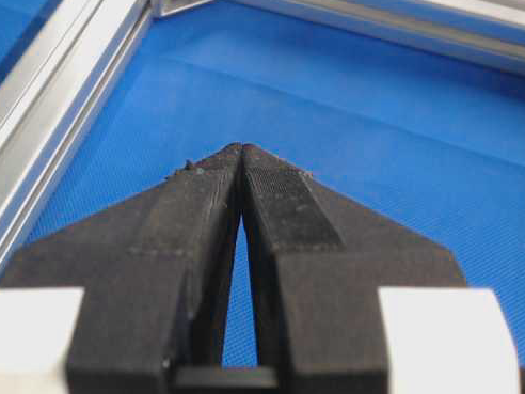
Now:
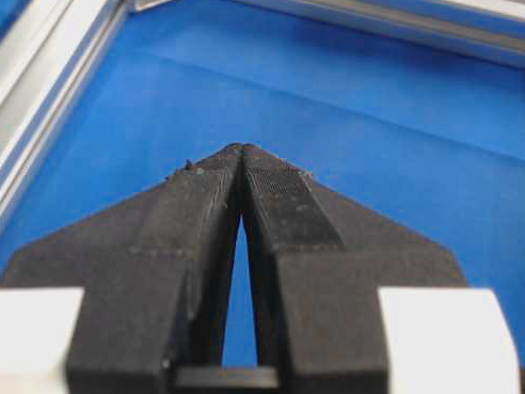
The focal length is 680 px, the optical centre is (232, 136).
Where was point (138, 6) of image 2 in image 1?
[163, 12]
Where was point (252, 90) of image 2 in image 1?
[275, 96]
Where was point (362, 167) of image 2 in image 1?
[384, 174]
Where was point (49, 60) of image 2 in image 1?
[77, 63]
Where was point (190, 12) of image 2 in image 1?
[214, 18]
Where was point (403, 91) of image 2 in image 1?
[425, 100]
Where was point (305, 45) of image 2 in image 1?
[328, 53]
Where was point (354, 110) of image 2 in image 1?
[376, 118]
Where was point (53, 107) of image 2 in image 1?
[81, 109]
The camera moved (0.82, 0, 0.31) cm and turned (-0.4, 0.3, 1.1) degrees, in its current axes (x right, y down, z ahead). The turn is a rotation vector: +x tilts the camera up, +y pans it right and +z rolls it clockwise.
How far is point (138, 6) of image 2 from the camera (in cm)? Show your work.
In image 1: (163, 12)
Lens distortion: small
Corrected for the turn = (163, 12) rotated by (0.4, -0.3, -1.1) degrees = (157, 8)
Shift in x = 157 - 138 = 19 px
Pixels from centre = 157 - 232 = -75 px
Depth = (focal length * move right - pixels from centre * move ahead) / shift = (680 * 0.82 - (-75) * 0.31) / 19 = (557.6 - (-23.25)) / 19 = 580.85 / 19 = 30.6 cm
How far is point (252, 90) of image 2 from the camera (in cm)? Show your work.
In image 1: (275, 96)
Lens distortion: small
Corrected for the turn = (275, 96) rotated by (0.4, -0.3, -1.1) degrees = (271, 90)
Shift in x = 271 - 252 = 19 px
Pixels from centre = 271 - 232 = 39 px
Depth = (focal length * move right - pixels from centre * move ahead) / shift = (680 * 0.82 - 39 * 0.31) / 19 = (557.6 - 12.09) / 19 = 545.51 / 19 = 28.7 cm
